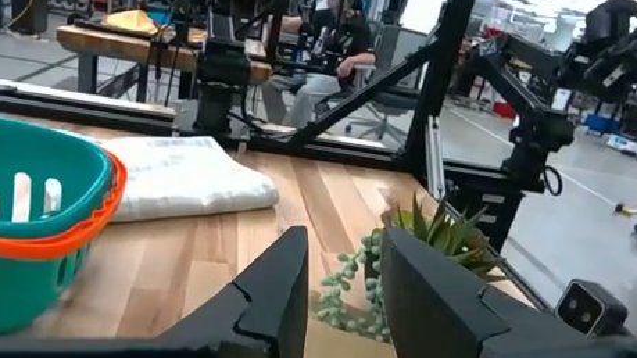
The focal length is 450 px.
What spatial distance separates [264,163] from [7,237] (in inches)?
18.79

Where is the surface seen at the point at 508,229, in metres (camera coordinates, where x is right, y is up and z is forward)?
(0.375, -0.100, 0.893)

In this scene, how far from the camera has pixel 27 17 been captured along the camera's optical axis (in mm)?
4800

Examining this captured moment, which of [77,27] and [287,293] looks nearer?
[287,293]

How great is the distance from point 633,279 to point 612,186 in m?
2.234

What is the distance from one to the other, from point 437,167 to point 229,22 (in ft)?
1.365

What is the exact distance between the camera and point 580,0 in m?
4.731

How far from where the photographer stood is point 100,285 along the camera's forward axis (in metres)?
0.364

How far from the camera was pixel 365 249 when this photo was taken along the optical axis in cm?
39.2

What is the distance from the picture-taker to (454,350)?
2.65 inches

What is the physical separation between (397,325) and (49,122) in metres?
0.738

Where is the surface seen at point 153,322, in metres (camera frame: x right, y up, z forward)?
(-0.126, -0.109, 0.339)

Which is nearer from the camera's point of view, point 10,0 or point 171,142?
point 171,142

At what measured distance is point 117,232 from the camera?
17.30 inches

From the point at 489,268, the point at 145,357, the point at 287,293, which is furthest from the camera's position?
the point at 489,268

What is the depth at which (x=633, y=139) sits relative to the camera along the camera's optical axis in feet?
17.472

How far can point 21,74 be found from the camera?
12.386ft

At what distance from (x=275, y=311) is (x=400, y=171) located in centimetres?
77.7

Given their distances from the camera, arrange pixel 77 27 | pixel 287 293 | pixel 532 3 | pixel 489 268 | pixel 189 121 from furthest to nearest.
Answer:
pixel 532 3, pixel 77 27, pixel 189 121, pixel 489 268, pixel 287 293

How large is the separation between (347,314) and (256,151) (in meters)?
0.431

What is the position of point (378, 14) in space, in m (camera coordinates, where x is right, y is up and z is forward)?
(0.640, 1.770, 4.815)

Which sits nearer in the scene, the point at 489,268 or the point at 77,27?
the point at 489,268

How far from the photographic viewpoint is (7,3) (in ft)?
16.012
